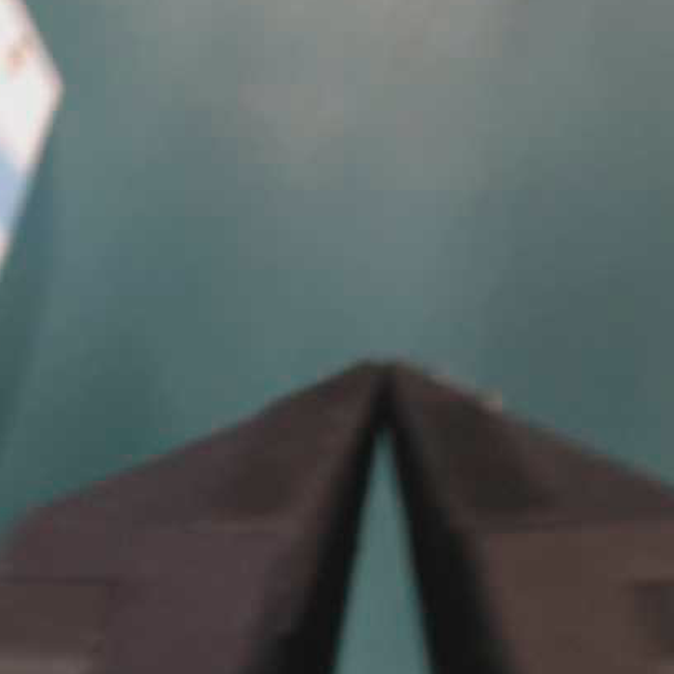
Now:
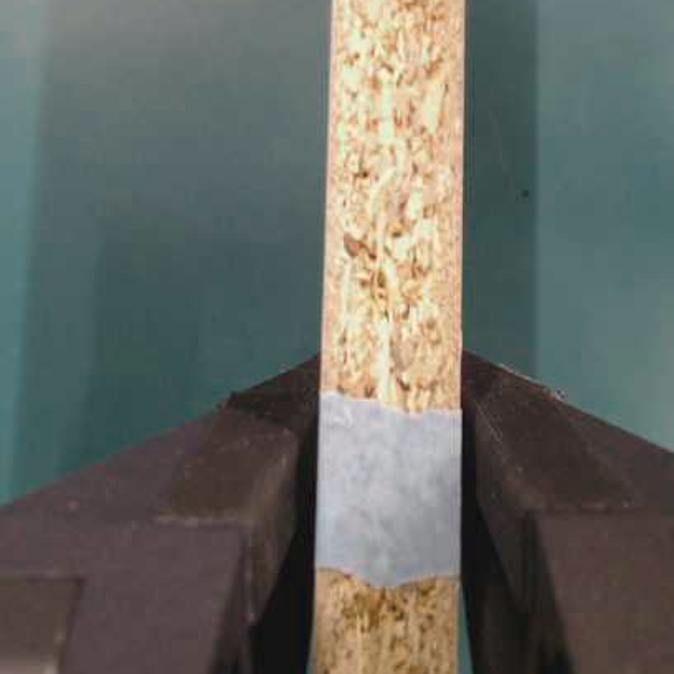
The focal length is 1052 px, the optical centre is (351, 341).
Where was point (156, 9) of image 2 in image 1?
[607, 174]
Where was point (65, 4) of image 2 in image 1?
[543, 163]
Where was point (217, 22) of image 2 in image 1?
[651, 187]
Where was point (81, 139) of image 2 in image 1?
[550, 252]
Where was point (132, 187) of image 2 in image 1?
[585, 287]
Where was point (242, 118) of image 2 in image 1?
[666, 250]
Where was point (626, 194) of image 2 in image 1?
out of view
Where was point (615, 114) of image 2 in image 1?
out of view
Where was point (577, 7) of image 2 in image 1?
out of view
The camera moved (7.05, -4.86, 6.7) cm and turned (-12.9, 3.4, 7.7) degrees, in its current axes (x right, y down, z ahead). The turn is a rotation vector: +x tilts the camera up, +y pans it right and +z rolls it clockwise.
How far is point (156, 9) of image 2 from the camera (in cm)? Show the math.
Same point in image 1: (607, 174)
Lens distortion: small
With the camera's turn undone = (607, 174) rotated by (12.9, -3.4, -7.7) degrees = (514, -109)
Shift in x = 514 - 156 = 358 px
Pixels from centre = 514 - 351 = 163 px
Depth = (focal length × move right - pixels from centre × move ahead) / shift = (1052 × 7.05 - 163 × 6.7) / 358 = (7416.6 - 1092.1) / 358 = 6324.5 / 358 = 17.7 cm
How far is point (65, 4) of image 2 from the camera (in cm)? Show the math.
Same point in image 1: (543, 163)
Lens distortion: small
With the camera's turn undone = (543, 163) rotated by (12.9, -3.4, -7.7) degrees = (446, -114)
Shift in x = 446 - 65 = 381 px
Pixels from centre = 446 - 351 = 95 px
Depth = (focal length × move right - pixels from centre × move ahead) / shift = (1052 × 7.05 - 95 × 6.7) / 381 = (7416.6 - 636.5) / 381 = 6780.1 / 381 = 17.8 cm
